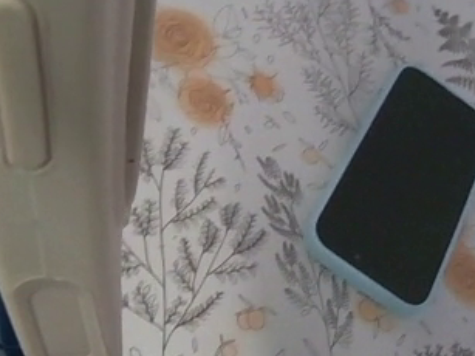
- Dragging the phone to the left in the image: away from the centre or toward the centre?
- Toward the centre
- If a pan meant to centre the phone went the wrong way, which edge of the view would the phone drift toward, left or right?
- Right
